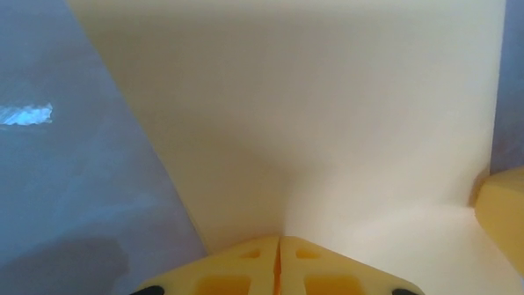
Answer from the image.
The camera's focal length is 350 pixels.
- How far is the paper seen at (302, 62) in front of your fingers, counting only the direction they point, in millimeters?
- Still 16 millimeters.
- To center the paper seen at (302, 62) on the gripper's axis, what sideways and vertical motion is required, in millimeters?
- Move 6 millimeters to the right and 48 millimeters up.
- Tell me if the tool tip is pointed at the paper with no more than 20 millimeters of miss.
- no
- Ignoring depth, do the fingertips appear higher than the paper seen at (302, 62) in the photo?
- No.
